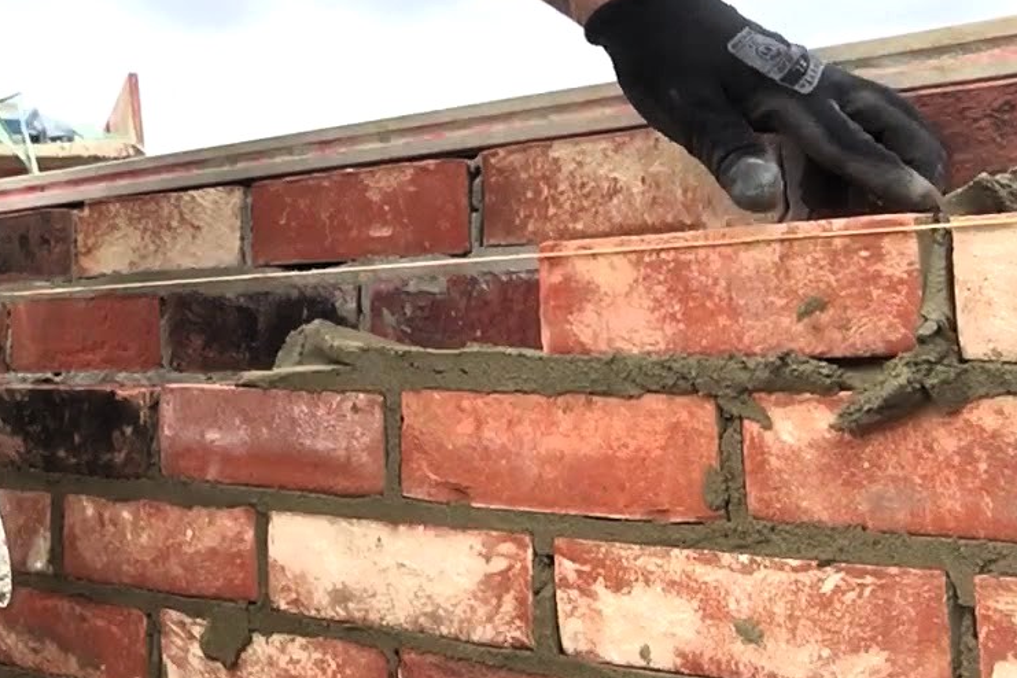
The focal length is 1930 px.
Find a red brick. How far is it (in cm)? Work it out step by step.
Location: (736, 290)
Edges: (540, 297), (918, 283)
Span in pixels = sqrt((918 - 540)**2 + (297 - 283)**2) = 378 px
Real span ~ 22.0 cm
Depth = focal length * real span / span in pixels = 1930 * 22.0 / 378 = 112.3 cm
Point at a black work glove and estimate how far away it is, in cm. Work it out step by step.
Location: (761, 95)
Edges: (596, 14), (936, 192)
Span in pixels = sqrt((936 - 596)**2 + (192 - 14)**2) = 384 px
Real span ~ 22.4 cm
Depth = focal length * real span / span in pixels = 1930 * 22.4 / 384 = 112.6 cm
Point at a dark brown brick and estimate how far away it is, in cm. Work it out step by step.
Location: (363, 214)
Edges: (251, 227), (468, 203)
Span in pixels = sqrt((468 - 251)**2 + (227 - 203)**2) = 218 px
Real span ~ 15.1 cm
Depth = focal length * real span / span in pixels = 1930 * 15.1 / 218 = 133.7 cm
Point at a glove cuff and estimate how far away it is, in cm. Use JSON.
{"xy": [641, 3], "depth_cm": 117.8}
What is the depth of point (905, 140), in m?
1.09
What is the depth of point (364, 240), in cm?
134.0
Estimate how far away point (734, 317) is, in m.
1.12
